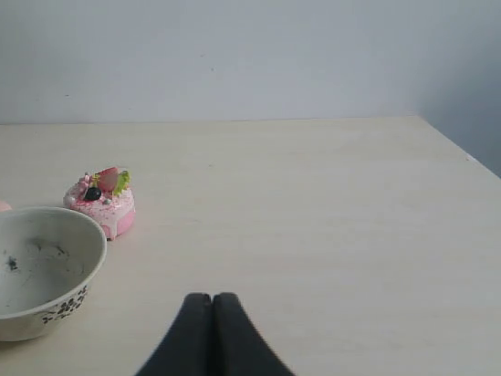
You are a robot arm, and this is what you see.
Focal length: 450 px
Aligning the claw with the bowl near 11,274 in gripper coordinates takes 16.0 cm left and 11.2 cm down.
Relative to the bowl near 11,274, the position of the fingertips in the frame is lower.
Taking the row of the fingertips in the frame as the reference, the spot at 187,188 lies above it.
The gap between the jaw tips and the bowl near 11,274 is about 30.0 cm.
